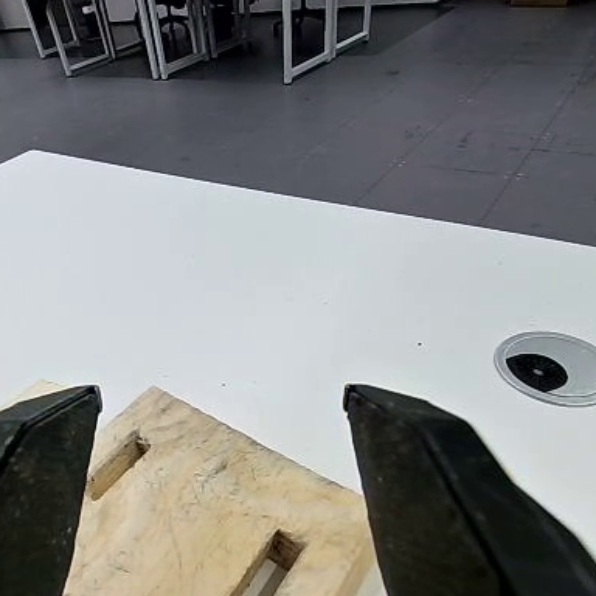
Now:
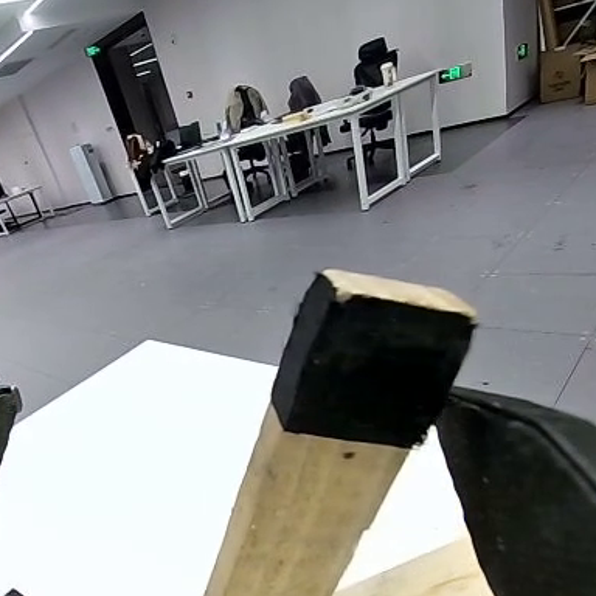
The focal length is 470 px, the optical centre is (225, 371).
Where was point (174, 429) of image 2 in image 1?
[60, 230]
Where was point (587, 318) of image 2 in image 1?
[475, 213]
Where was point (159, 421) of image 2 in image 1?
[42, 223]
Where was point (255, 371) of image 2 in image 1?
[155, 180]
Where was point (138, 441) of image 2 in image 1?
[18, 240]
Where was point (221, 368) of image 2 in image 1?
[117, 177]
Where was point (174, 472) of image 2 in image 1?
[58, 266]
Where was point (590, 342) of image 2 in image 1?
hidden
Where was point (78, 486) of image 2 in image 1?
out of view
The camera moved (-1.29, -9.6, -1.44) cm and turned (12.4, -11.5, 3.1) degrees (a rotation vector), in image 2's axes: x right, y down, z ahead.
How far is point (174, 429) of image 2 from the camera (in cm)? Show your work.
Match in image 1: (60, 230)
Lens distortion: small
Without the rotation = (60, 230) rotated by (-12.4, 11.5, -3.1) degrees = (161, 346)
Shift in y = 346 - 429 = -83 px
Pixels from centre = 346 - 371 = -25 px
Depth = (focal length * move down - pixels from centre * move ahead) / shift = (470 * (-9.6) - (-25) * (-1.44)) / (-83) = (-4512 - 36) / (-83) = -4548 / (-83) = 54.8 cm
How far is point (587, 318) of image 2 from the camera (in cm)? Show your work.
Match in image 1: (475, 213)
Lens distortion: small
Without the rotation = (475, 213) rotated by (-12.4, 11.5, -3.1) degrees = (586, 290)
Shift in y = 290 - 318 = -28 px
Pixels from centre = 290 - 371 = -81 px
Depth = (focal length * move down - pixels from centre * move ahead) / shift = (470 * (-9.6) - (-81) * (-1.44)) / (-28) = (-4512 - 116.64) / (-28) = -4628.64 / (-28) = 165.3 cm
